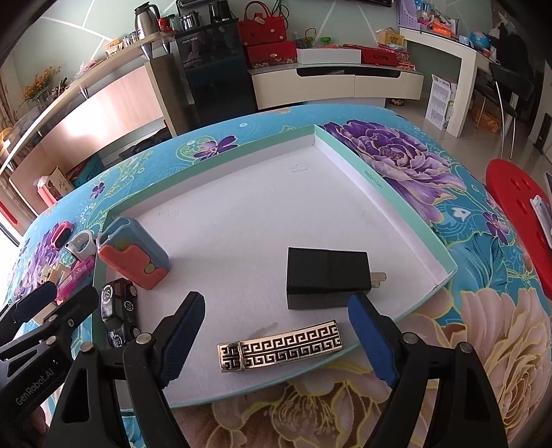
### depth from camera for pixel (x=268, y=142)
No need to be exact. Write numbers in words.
Twenty-five centimetres

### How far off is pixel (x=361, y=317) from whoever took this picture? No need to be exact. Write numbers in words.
Nine centimetres

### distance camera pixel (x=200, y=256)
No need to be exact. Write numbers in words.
Nineteen centimetres

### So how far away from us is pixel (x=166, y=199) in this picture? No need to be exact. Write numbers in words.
Twenty-four centimetres

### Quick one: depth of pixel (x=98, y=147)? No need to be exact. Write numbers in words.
One hundred nine centimetres

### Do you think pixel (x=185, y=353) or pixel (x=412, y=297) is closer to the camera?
Pixel (x=185, y=353)

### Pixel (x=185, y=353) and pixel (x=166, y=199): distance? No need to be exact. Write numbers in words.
Twenty-one centimetres

